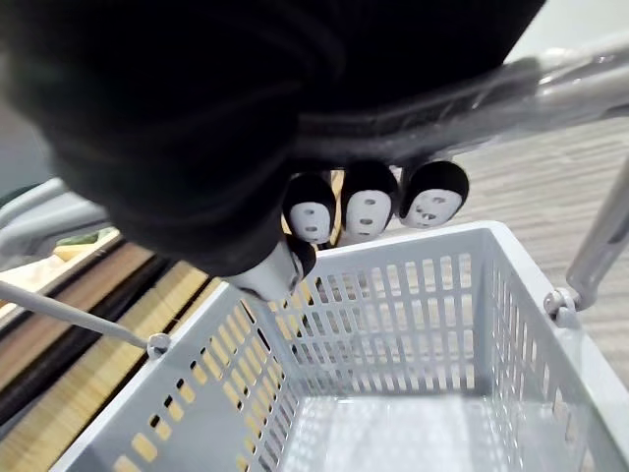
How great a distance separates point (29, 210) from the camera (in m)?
0.113

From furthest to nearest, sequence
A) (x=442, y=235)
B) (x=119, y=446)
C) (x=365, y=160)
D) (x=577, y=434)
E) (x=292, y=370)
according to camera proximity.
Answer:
(x=292, y=370), (x=442, y=235), (x=119, y=446), (x=577, y=434), (x=365, y=160)

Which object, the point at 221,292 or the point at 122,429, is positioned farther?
the point at 221,292

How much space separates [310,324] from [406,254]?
0.441ft

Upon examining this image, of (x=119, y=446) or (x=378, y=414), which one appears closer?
(x=119, y=446)

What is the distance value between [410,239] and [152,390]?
0.795ft

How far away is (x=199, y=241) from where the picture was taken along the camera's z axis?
2.60 inches

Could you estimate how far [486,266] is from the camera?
261 mm

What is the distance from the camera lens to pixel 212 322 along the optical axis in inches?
10.66

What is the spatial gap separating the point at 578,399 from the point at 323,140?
14.3 cm

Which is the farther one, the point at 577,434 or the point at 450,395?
the point at 450,395

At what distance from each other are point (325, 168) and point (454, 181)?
0.035 metres

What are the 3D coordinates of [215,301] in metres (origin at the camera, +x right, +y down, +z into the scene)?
(-0.086, 0.051, 0.280)

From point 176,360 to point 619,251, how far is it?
25.8 centimetres

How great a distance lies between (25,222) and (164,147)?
0.104m

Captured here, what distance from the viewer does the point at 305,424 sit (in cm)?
34.8

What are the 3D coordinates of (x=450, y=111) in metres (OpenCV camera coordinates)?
(0.031, -0.029, 0.064)

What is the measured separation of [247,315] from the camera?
1.058ft

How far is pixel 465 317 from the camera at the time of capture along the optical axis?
309 millimetres

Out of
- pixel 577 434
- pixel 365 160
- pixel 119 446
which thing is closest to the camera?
pixel 365 160

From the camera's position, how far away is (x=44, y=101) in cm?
4.4

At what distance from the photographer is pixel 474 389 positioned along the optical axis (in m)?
0.317

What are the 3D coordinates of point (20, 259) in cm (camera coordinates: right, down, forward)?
(-11.9, 0.5, 12.2)
